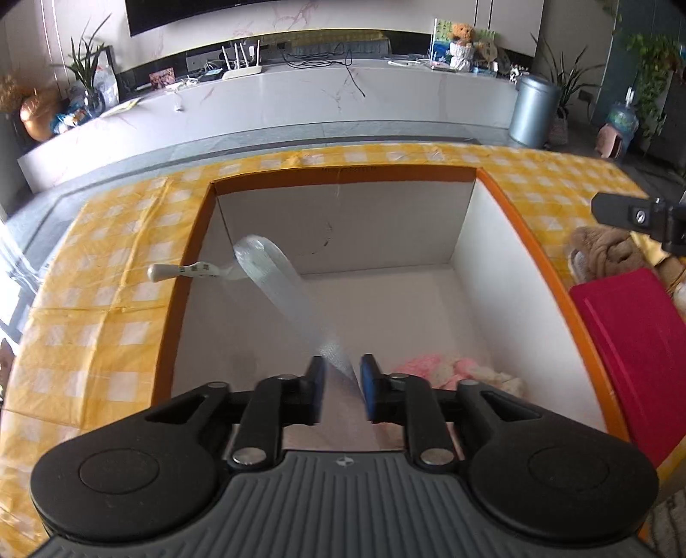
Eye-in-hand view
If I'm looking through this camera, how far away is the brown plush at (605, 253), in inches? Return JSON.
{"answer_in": 10.5}
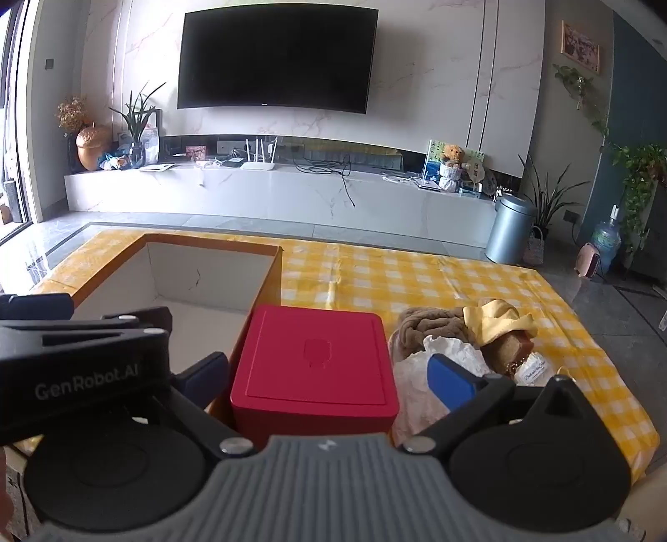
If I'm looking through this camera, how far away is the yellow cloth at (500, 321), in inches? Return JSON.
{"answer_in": 15.1}
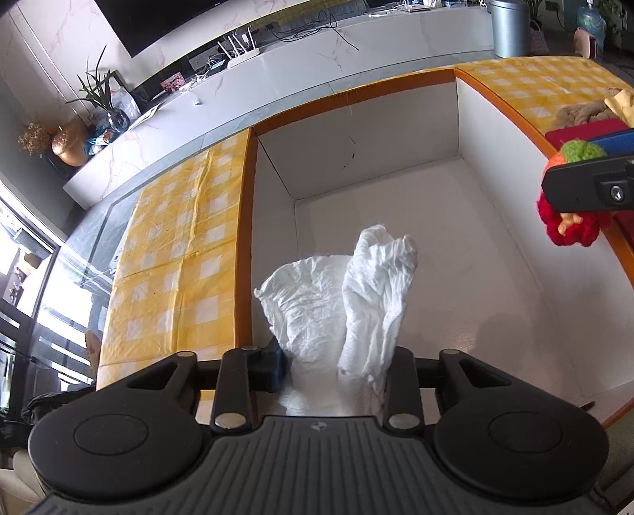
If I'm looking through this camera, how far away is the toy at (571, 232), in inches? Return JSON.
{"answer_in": 3.4}
